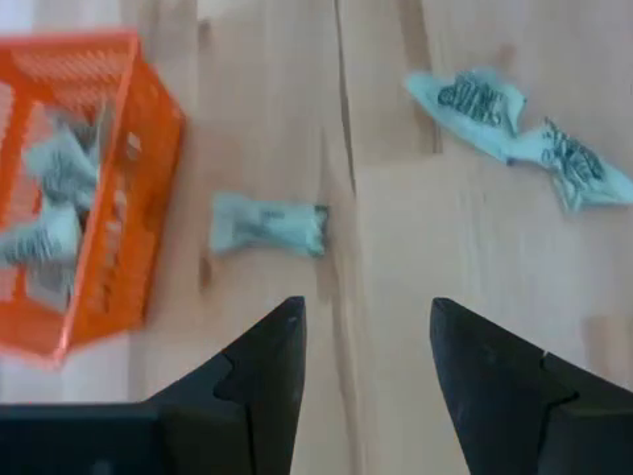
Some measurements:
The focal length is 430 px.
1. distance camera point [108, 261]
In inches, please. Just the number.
8
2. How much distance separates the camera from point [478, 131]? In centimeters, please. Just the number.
19
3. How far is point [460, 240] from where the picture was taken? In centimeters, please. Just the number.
19
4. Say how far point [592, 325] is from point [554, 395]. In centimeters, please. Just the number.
13
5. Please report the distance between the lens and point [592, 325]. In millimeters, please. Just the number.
166
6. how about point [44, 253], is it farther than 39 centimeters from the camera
No.
